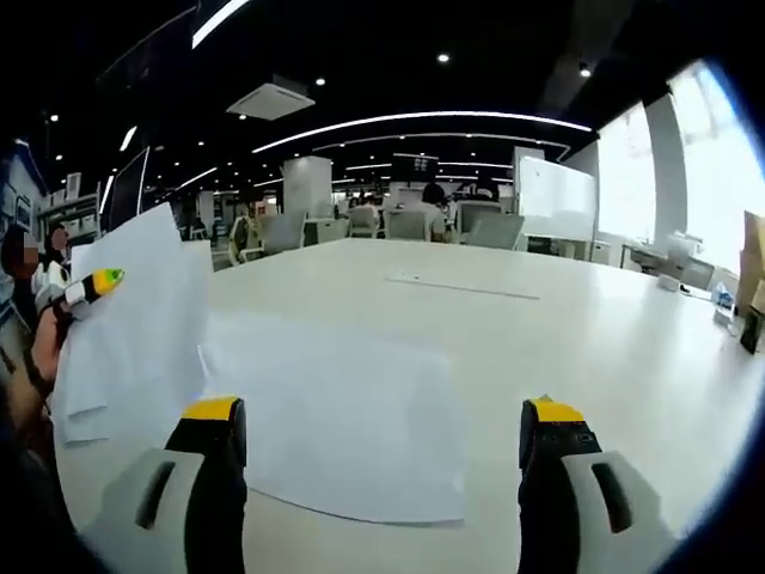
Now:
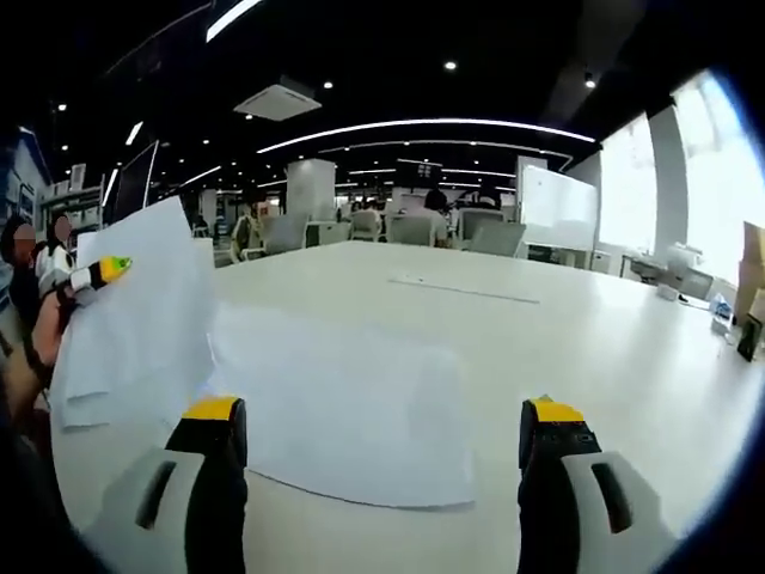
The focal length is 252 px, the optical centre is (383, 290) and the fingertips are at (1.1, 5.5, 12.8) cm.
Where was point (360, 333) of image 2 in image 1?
[354, 336]
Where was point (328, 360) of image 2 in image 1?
[321, 367]
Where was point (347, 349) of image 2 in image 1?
[340, 355]
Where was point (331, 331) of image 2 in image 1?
[325, 336]
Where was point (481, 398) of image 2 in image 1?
[476, 402]
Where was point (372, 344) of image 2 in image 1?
[366, 349]
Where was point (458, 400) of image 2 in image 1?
[453, 405]
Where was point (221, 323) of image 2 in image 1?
[216, 330]
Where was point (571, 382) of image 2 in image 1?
[570, 373]
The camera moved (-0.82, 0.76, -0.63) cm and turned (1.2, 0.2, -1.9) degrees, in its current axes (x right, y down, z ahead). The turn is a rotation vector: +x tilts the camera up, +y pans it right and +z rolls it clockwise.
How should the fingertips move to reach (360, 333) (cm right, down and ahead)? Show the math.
Match in image 1: (354, 336)
Lens distortion: small
With the camera's turn undone = (354, 336) rotated by (-1.2, -0.2, 1.9) degrees = (351, 340)
Shift in x = 351 − 360 = -9 px, too small to triangulate
Depth ≈ 27.9 cm
Right of the camera = (x − centre x) × depth / focal length = (360 − 383) × 27.9 / 252 = -2.5 cm
Down from the camera = (y − centre y) × depth / focal length = (333 − 290) × 27.9 / 252 = 4.8 cm
From the fingertips = (right, down, depth) − fingertips = (-2.5, 4.8, 27.9) − (1.1, 5.5, 12.8) = (-3.6, -0.7, 15.1) cm
Between the fingers? no
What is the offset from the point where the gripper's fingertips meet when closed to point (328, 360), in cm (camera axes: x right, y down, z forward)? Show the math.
Match in image 1: (321, 367)
Lens distortion: small
With the camera's turn undone = (321, 367) rotated by (-1.2, -0.2, 1.9) degrees = (317, 371)
Shift in x = 317 − 328 = -11 px
Pixels from centre = 317 − 383 = -66 px
Depth = (focal length × move right − pixels from centre × move ahead) / shift = (252 × (-0.82) − (-66) × (-0.63)) / (-11) = (-206.64 − 41.58) / (-11) = -248.22 / (-11) = 22.6 cm
Right of the camera ≈ -5.2 cm
Down from the camera ≈ 6.6 cm
From the fingertips = (right, down, depth) − fingertips = (-5.2, 6.6, 22.6) − (1.1, 5.5, 12.8) = (-6.3, 1.1, 9.8) cm
Between the fingers? no
